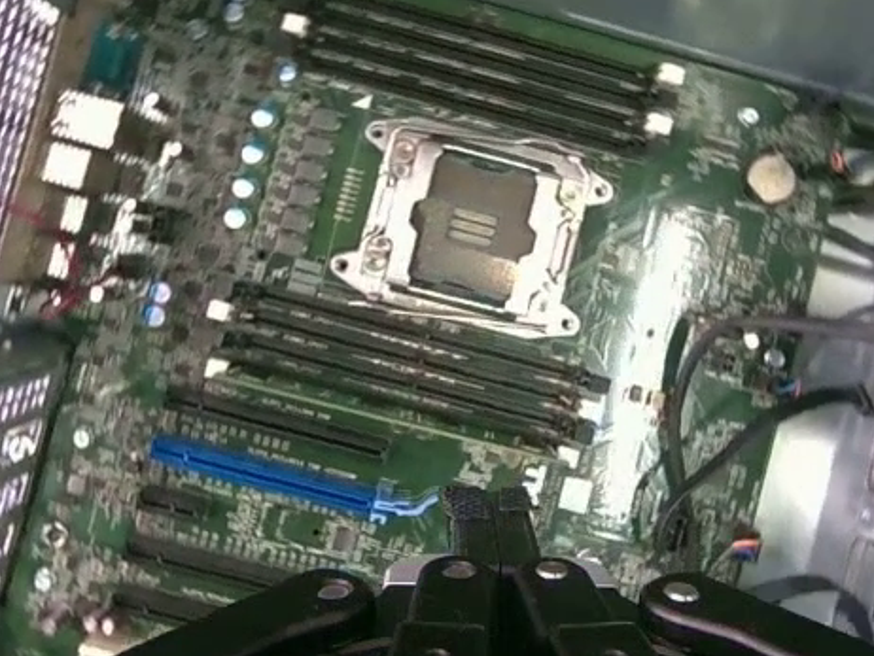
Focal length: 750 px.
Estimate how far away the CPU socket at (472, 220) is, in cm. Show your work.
True span ≈ 7.6 cm
Edge pixels: (452, 319), (491, 136)
Span in pixels = sqrt((491 - 452)^2 + (319 - 136)^2) = 187 px
Depth = focal length * true span / span in pixels = 750 * 7.6 / 187 = 30.5 cm
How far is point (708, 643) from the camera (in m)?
0.093
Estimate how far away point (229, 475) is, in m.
0.290
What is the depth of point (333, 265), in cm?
30.1
